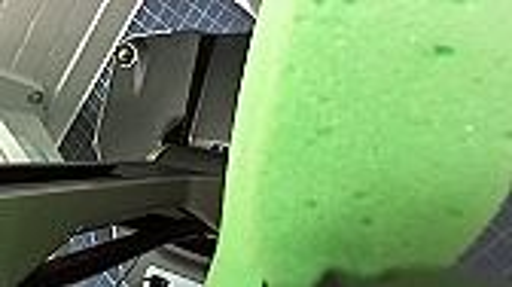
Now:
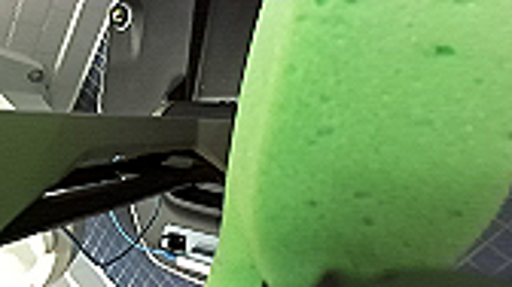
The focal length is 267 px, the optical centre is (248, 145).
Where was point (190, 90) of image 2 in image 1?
[187, 131]
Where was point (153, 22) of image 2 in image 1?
[157, 64]
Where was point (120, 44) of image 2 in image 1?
[123, 80]
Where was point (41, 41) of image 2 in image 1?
[46, 64]
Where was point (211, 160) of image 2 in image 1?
[199, 215]
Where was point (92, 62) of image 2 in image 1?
[94, 87]
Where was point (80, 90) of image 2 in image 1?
[78, 112]
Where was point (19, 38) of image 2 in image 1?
[25, 61]
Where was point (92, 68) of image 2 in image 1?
[93, 93]
